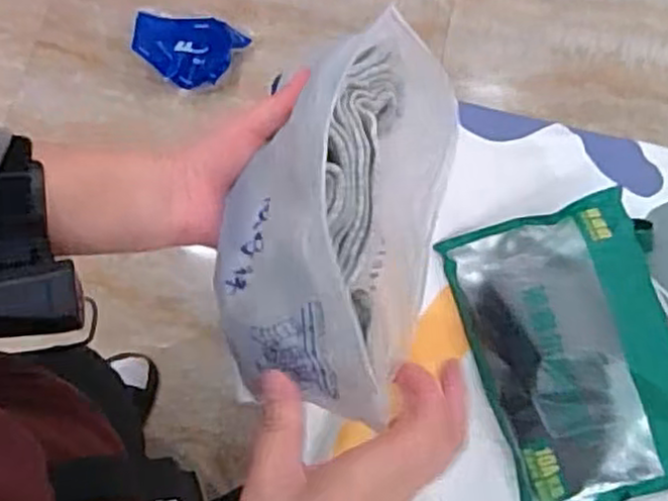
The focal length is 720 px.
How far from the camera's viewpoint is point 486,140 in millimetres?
735

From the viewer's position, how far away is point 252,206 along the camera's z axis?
0.398 m

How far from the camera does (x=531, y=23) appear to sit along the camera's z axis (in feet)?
4.788

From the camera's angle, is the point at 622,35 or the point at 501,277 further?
the point at 622,35

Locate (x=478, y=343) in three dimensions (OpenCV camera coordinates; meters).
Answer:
(0.138, 0.088, 0.686)

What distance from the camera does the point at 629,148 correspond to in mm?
772

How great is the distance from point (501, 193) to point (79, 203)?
1.534 ft

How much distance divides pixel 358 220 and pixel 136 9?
1.251m

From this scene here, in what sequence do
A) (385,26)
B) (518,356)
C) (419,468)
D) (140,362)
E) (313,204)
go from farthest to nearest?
(140,362)
(518,356)
(385,26)
(313,204)
(419,468)

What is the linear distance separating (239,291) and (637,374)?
43.2cm

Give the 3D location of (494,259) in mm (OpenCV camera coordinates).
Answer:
(155, 8, 692)

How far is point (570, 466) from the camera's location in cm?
67.7

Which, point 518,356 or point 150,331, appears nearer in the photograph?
point 518,356

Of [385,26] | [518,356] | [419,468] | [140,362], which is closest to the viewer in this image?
[419,468]

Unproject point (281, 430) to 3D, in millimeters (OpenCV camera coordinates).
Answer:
(-22, 76, 311)

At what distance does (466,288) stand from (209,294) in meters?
0.734

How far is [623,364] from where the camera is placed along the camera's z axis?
0.645 meters

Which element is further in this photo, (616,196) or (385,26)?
(616,196)

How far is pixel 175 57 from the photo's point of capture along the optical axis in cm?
145.1

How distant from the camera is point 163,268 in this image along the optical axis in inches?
52.81

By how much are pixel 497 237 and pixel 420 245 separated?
35.3 centimetres

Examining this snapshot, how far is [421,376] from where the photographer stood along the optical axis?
1.020 feet

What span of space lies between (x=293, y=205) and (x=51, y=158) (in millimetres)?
128
